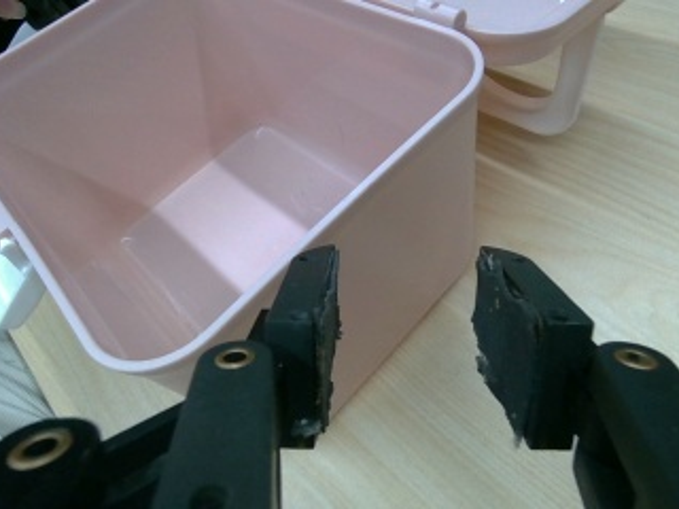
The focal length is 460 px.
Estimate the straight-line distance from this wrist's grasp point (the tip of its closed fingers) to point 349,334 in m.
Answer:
0.081

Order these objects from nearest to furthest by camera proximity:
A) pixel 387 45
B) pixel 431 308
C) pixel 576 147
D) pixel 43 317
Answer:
pixel 387 45, pixel 431 308, pixel 576 147, pixel 43 317

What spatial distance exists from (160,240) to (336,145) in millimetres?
134

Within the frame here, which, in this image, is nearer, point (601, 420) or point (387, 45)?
point (601, 420)

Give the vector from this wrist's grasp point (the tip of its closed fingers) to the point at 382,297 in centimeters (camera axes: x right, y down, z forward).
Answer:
(0.3, 1.0, 7.9)

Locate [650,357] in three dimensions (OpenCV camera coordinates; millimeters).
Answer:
(47, 16, 67)

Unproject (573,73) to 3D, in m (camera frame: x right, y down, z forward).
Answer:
(0.120, -0.093, 0.229)

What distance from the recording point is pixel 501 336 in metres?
0.086

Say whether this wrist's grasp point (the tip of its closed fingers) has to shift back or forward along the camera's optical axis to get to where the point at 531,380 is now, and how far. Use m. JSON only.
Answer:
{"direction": "back", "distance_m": 0.037}

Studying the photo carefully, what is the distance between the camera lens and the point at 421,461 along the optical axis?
20.7 cm

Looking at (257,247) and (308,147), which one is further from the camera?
(308,147)

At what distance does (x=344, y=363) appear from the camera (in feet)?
0.656

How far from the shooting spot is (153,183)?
1.064ft

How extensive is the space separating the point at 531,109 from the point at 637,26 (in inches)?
5.78

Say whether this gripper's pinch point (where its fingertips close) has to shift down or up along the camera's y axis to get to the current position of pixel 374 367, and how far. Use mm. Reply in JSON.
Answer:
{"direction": "down", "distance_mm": 48}

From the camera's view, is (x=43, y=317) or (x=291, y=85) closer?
(x=291, y=85)

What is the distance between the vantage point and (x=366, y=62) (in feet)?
0.702

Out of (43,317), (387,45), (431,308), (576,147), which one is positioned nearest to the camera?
(387,45)

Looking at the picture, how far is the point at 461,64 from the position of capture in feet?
0.542

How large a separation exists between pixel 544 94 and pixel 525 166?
0.223 ft

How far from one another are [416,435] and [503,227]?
0.126 m

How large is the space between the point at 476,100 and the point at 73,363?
272 millimetres

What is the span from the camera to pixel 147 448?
6.7cm

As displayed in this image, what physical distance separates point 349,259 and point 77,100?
20.6 centimetres

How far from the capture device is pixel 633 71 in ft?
0.988

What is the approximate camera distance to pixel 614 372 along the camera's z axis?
0.064 metres

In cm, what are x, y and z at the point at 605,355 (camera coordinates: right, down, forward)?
(4.1, 1.6, 6.8)
